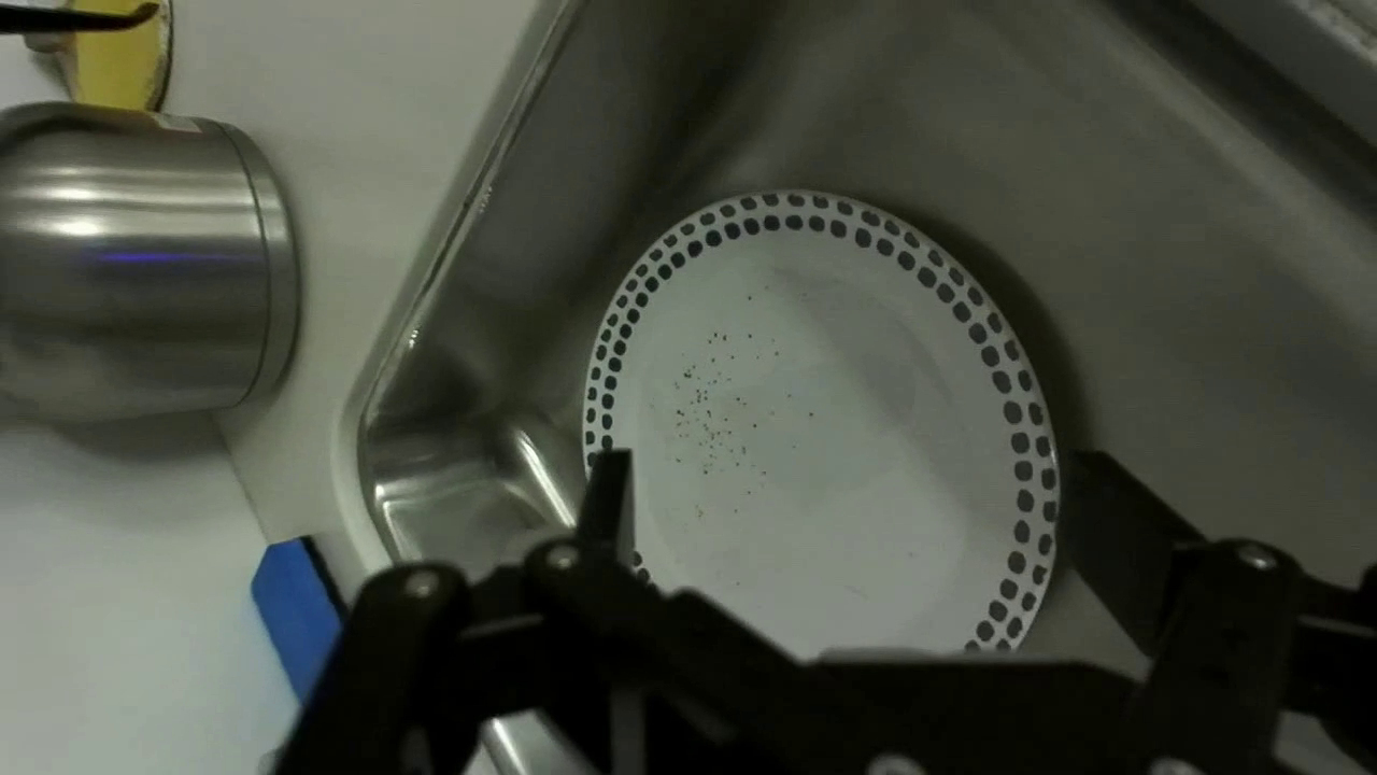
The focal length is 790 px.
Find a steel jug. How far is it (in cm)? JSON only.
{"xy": [140, 264], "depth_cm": 37.3}
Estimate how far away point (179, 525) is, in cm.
45.8
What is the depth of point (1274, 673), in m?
0.085
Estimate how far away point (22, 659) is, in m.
0.379
